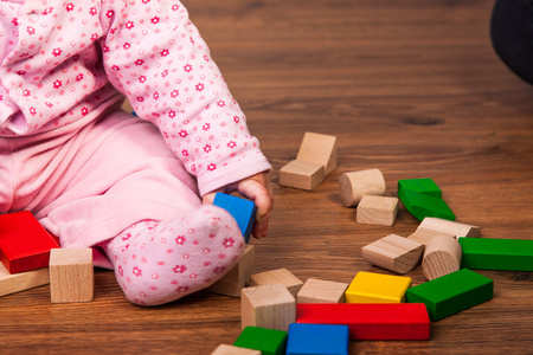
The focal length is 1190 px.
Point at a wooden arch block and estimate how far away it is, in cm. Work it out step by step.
Position in the image: (393, 253)
Edges: (361, 251), (421, 255)
Span in pixels = √((421 - 361)² + (255 - 251)²) = 60 px
Physical span ≈ 5.1 cm
Distance from the camera = focal length · physical span / span in pixels = 1190 · 5.1 / 60 = 101.2 cm
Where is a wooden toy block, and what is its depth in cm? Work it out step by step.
Position in the image: (371, 320)
Edges: (297, 312), (429, 324)
Span in pixels = √((429 - 297)² + (324 - 312)²) = 133 px
Physical span ≈ 10.2 cm
Distance from the camera = focal length · physical span / span in pixels = 1190 · 10.2 / 133 = 91.3 cm
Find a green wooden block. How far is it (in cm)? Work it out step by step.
Position in the image: (451, 292)
Edges: (406, 301), (493, 285)
Span in pixels = √((493 - 406)² + (301 - 285)²) = 88 px
Physical span ≈ 7.1 cm
Distance from the camera = focal length · physical span / span in pixels = 1190 · 7.1 / 88 = 96.0 cm
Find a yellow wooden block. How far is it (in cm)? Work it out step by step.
Position in the image: (377, 288)
Edges: (346, 290), (410, 285)
Span in pixels = √((410 - 346)² + (290 - 285)²) = 64 px
Physical span ≈ 5.2 cm
Distance from the camera = focal length · physical span / span in pixels = 1190 · 5.2 / 64 = 96.7 cm
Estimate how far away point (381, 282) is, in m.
0.98
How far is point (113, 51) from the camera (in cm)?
107.6
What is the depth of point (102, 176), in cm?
107.4
